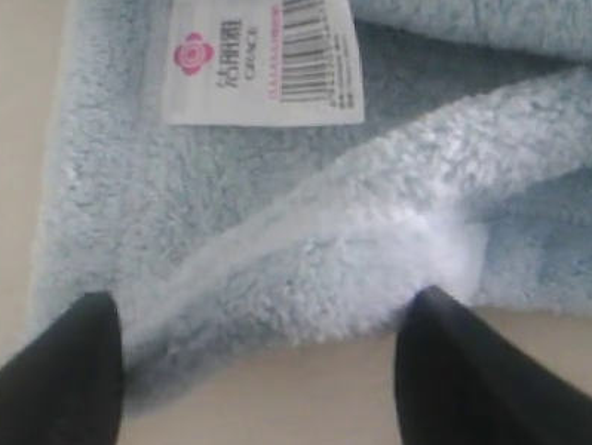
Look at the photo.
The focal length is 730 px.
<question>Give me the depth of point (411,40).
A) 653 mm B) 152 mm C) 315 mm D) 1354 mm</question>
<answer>B</answer>
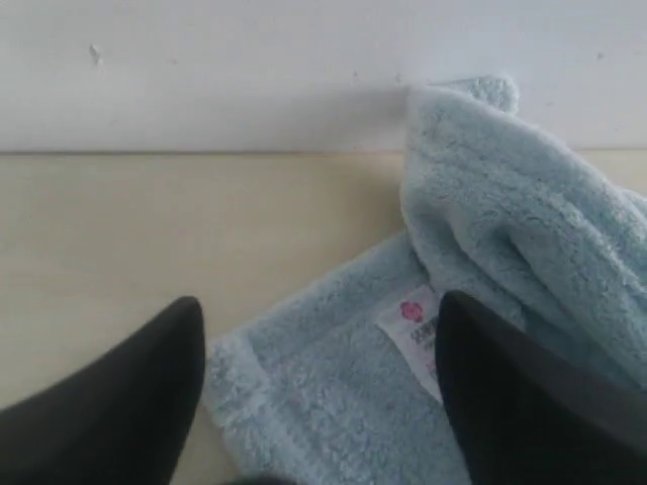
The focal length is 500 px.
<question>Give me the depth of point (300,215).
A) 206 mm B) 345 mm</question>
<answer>A</answer>
